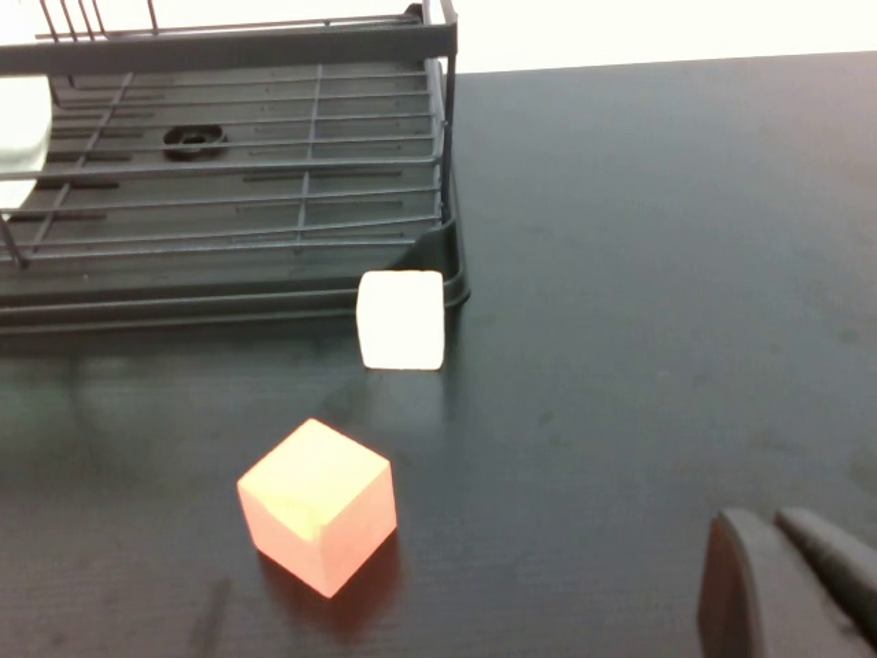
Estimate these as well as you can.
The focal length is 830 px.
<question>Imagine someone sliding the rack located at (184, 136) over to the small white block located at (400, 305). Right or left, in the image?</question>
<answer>right</answer>
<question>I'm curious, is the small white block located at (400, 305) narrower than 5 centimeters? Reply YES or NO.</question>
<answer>YES</answer>
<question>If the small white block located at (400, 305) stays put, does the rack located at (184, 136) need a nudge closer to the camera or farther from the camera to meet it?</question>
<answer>closer</answer>
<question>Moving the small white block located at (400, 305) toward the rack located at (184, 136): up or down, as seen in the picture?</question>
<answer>up</answer>
